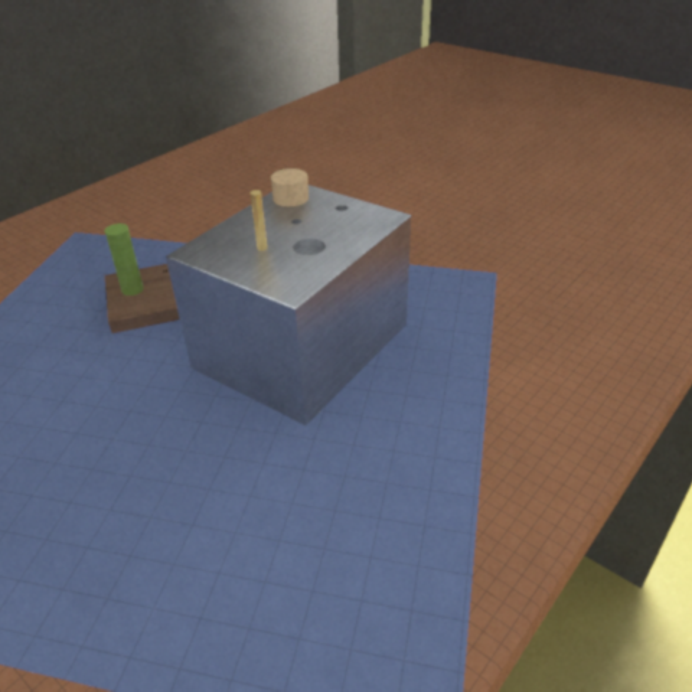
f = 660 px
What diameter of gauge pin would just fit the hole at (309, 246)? around 1.8 cm
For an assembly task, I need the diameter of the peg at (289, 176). around 2.2 cm
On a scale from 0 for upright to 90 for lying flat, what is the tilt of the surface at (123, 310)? around 89°
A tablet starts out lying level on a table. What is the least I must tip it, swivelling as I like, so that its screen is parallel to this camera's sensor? around 51°
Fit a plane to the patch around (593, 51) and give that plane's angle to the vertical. around 0°
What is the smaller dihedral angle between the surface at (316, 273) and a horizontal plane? around 0°
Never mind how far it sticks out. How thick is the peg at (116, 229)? around 1.5 cm
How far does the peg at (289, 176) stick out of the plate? around 1.4 cm
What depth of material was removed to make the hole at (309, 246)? around 0.4 cm
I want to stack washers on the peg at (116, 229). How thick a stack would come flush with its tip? around 4.7 cm
